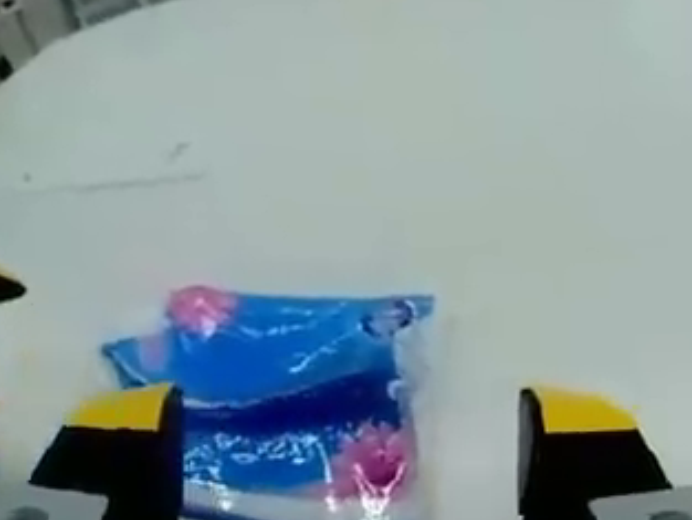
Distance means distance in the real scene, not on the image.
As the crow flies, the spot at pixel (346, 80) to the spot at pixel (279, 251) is 184 mm.
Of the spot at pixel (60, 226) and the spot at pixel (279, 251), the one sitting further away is the spot at pixel (60, 226).
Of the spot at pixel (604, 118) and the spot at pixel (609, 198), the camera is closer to the spot at pixel (609, 198).
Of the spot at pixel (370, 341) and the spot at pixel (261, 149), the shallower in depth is the spot at pixel (370, 341).
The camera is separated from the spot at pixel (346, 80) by 364 mm.
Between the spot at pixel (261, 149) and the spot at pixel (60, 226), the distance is 175 mm.
